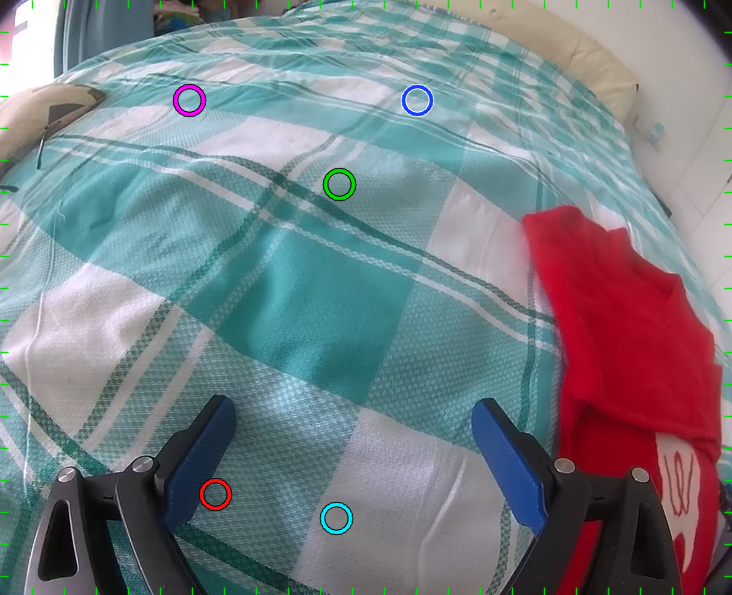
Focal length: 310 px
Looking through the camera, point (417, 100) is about 30.3 centimeters away.
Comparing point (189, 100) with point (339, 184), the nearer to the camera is point (339, 184).
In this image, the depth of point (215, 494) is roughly 7.9 centimeters.
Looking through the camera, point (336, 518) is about 8.4 centimeters away.
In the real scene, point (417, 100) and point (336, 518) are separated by 38.1 centimeters, point to point.
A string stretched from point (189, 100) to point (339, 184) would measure 21.5 centimeters.
